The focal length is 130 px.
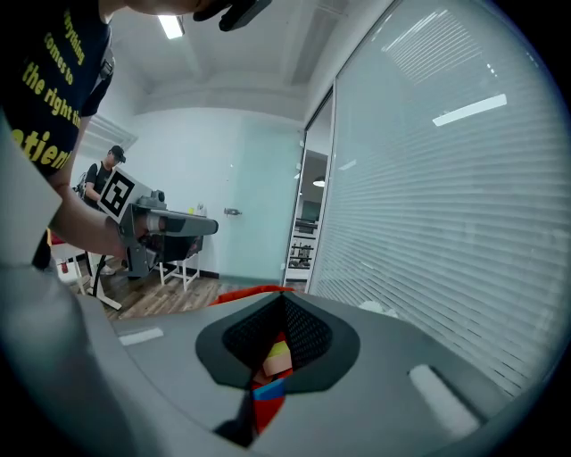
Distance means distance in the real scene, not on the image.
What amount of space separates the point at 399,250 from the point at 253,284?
1.920m

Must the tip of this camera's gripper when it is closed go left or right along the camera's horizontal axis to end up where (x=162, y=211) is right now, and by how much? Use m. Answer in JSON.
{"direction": "left", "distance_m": 0.176}

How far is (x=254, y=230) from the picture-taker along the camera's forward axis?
177.3cm

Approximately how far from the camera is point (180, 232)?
17.4 cm

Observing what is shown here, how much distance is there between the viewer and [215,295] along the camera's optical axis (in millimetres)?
1408

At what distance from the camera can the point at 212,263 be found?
174.7cm

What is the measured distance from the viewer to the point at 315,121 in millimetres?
1455

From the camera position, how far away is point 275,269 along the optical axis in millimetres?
1906

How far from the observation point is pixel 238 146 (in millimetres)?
1591

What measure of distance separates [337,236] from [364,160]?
0.407 metres

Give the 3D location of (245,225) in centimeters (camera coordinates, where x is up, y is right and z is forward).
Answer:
(-1.1, -51.7, 174.5)

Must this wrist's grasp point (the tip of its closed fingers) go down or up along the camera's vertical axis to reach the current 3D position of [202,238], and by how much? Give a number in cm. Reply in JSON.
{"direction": "down", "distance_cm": 14.2}

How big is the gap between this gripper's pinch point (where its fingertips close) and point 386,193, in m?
0.514

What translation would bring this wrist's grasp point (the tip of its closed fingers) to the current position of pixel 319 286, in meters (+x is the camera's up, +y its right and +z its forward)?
(-0.347, 0.231, 0.699)

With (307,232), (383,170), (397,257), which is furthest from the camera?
(307,232)

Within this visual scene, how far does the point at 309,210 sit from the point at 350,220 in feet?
5.632

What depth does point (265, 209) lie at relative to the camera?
1757 mm

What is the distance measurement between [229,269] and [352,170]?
186.9cm

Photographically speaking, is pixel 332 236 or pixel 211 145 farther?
pixel 211 145

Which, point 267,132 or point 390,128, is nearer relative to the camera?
point 390,128

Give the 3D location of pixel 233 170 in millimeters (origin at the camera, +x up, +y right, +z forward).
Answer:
(709, -670, 1624)

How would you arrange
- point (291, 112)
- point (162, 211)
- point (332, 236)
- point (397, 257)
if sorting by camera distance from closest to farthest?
1. point (162, 211)
2. point (397, 257)
3. point (332, 236)
4. point (291, 112)

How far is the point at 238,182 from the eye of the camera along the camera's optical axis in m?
1.656

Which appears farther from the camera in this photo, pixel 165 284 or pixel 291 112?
pixel 291 112

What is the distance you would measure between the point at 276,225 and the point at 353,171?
1314 mm

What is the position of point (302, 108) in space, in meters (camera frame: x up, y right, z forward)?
(1.746, 0.270, 1.652)

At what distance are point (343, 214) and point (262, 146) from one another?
149.8cm
